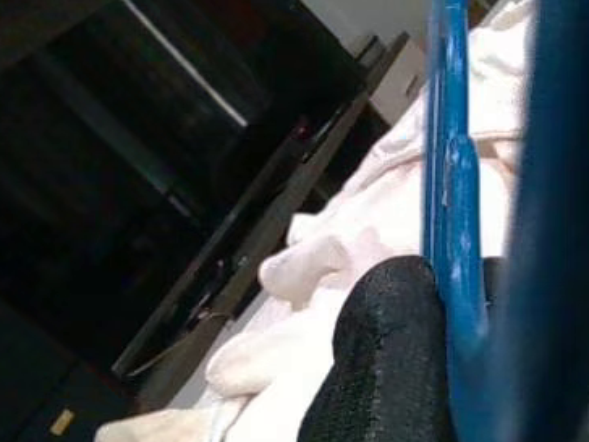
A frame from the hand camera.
**In terms of distance to the camera, which is greater: the spot at column 228, row 353 or the spot at column 402, row 384? Answer in JSON.**
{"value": "spot at column 228, row 353"}

**In terms of distance to the camera, which is greater: the spot at column 334, row 425 or the spot at column 292, row 287? Answer in JSON.**
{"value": "spot at column 292, row 287"}

**distance from camera to the spot at column 340, row 425 in millimeters? Answer in JSON.**
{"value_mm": 63}

